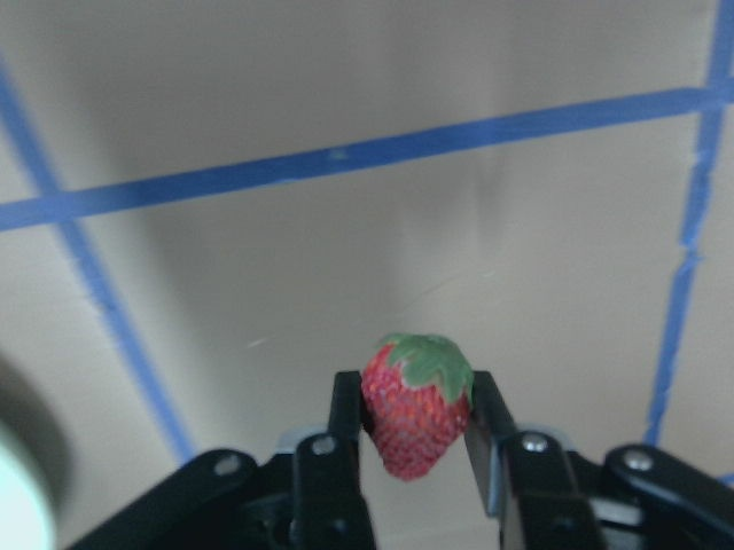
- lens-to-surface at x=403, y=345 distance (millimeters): 139
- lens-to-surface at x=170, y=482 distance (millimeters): 99
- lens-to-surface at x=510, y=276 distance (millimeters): 222
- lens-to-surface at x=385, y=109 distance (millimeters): 181
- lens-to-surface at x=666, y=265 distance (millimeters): 229
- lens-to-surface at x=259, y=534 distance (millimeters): 102
